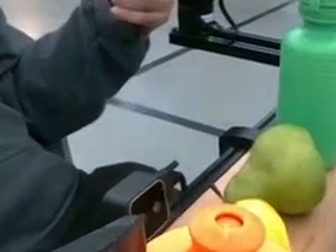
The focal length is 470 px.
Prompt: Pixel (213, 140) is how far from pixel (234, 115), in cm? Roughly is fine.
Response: 30 cm.

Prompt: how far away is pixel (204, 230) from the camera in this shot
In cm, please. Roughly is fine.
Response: 11 cm.

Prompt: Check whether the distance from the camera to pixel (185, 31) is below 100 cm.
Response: Yes.

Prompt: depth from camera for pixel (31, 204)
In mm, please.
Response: 567 mm.

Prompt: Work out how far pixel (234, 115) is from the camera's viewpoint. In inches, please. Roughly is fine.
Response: 98 in.

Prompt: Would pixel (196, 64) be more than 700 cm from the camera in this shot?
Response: No.

